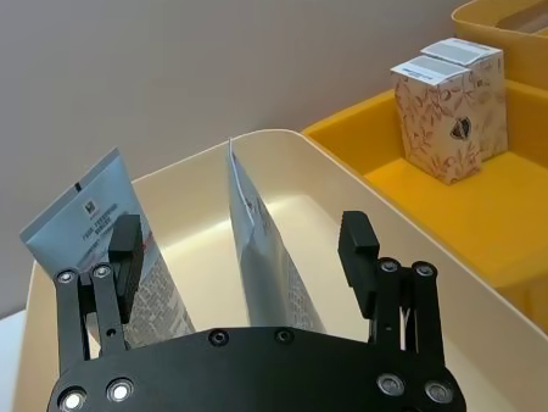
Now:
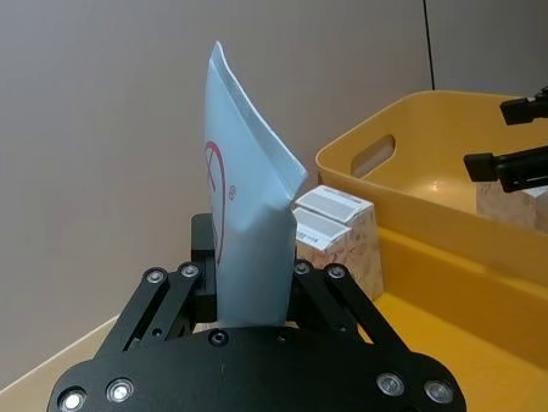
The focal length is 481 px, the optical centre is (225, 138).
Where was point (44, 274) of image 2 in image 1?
[182, 86]
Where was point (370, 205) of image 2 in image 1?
[499, 51]
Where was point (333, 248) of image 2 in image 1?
[446, 85]
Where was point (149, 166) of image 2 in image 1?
[277, 2]
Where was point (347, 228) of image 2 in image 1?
[466, 69]
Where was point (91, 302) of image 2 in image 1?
[220, 119]
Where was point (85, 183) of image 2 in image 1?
[219, 10]
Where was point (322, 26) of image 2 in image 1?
out of view
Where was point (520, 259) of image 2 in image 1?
out of view
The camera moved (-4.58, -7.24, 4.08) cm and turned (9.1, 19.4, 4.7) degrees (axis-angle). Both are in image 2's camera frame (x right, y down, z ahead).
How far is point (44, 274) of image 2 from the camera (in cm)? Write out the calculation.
Same point in image 1: (182, 86)
Lens distortion: small
With the camera's turn undone = (182, 86) rotated by (-9.1, -19.4, -4.7) degrees = (5, 173)
Shift in y = 173 − 274 = -101 px
Pixels from centre = 173 − 138 = 35 px
Depth = (focal length × move down − pixels from centre × move ahead) / shift = (481 × (-7.24) − 35 × 4.08) / (-101) = (-3482.44 − 142.8) / (-101) = -3625.24 / (-101) = 35.9 cm
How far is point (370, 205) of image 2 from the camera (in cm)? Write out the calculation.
Same point in image 1: (499, 51)
Lens distortion: small
With the camera's turn undone = (499, 51) rotated by (-9.1, -19.4, -4.7) degrees = (306, 121)
Shift in y = 121 − 205 = -84 px
Pixels from centre = 121 − 138 = -17 px
Depth = (focal length × move down − pixels from centre × move ahead) / shift = (481 × (-7.24) − (-17) × 4.08) / (-84) = (-3482.44 − (-69.36)) / (-84) = -3413.08 / (-84) = 40.6 cm
